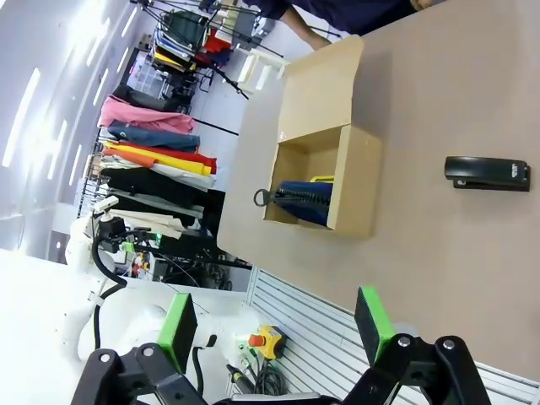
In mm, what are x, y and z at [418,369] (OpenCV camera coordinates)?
(57, 61, 96)

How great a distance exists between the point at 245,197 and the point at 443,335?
29.10 inches

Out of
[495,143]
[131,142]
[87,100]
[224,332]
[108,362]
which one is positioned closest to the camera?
[108,362]

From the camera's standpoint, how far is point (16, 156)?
266.2cm

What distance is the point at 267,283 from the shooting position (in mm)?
1044

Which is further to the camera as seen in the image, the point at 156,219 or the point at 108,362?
the point at 156,219

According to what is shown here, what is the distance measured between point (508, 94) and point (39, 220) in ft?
19.308

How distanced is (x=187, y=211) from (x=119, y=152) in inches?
25.12

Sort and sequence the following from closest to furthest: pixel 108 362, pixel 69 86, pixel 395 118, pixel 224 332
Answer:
pixel 108 362
pixel 395 118
pixel 224 332
pixel 69 86

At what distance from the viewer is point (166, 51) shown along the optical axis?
4298mm

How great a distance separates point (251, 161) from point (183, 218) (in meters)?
1.343

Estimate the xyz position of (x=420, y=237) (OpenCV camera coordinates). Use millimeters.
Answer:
(226, 43, 421)

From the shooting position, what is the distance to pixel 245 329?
0.952m

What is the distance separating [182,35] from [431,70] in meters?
4.267

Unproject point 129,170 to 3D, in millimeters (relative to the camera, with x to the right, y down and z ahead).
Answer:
(-935, -261, 1888)

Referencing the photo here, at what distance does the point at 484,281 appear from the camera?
316mm

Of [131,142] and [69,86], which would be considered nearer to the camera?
[131,142]

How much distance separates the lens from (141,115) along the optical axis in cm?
196.2

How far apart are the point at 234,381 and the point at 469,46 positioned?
1.211m

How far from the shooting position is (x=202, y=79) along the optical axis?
235.71 inches

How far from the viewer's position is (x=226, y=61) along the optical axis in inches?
187.54

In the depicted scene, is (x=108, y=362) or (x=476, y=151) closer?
(x=108, y=362)

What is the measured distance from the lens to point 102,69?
525.2 cm
